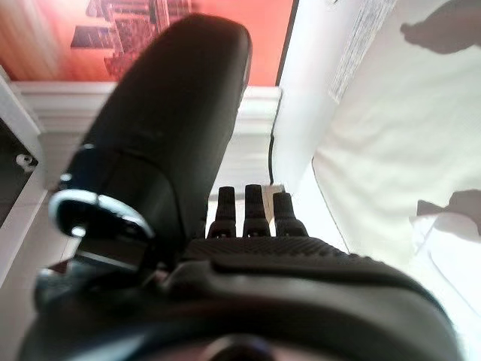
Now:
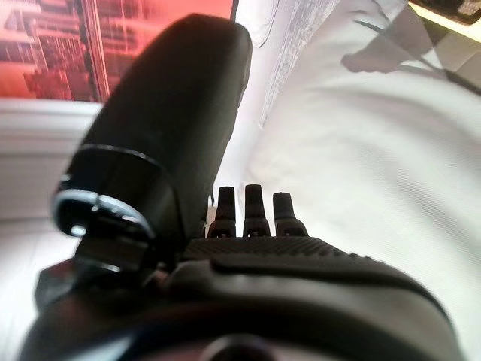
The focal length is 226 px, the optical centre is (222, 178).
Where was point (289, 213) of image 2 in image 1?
on the gripper
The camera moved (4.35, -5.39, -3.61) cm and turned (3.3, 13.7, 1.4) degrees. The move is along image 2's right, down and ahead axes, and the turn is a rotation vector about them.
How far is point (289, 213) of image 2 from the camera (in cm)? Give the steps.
Match in image 1: it moves with the camera, so can't triangulate
Depth: about 12.8 cm
